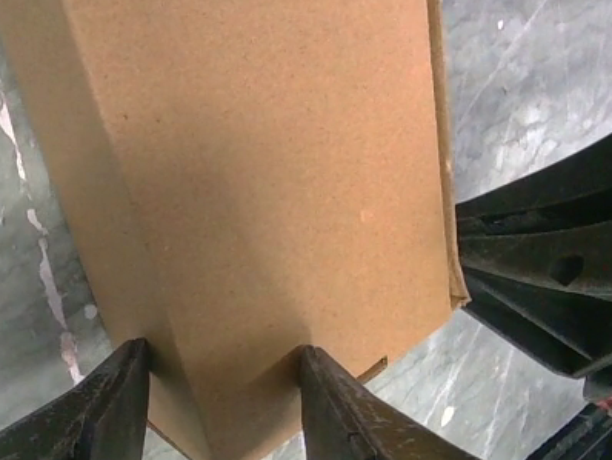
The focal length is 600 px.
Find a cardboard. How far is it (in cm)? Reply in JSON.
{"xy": [231, 86], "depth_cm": 12.0}
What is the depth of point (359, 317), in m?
0.16
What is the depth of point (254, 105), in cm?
12.5
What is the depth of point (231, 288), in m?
0.13
